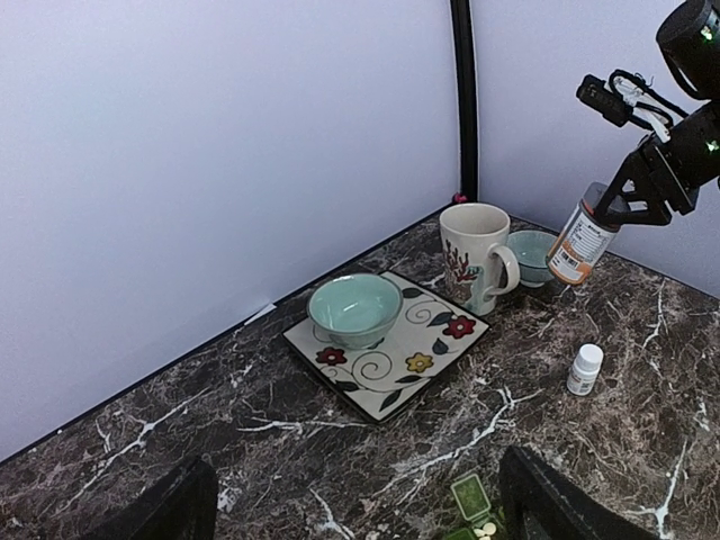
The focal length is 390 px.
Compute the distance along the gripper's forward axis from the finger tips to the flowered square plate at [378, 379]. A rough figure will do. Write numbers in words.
Thirty centimetres
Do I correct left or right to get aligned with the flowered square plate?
Right
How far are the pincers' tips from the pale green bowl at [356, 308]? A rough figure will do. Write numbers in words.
Forty-two centimetres
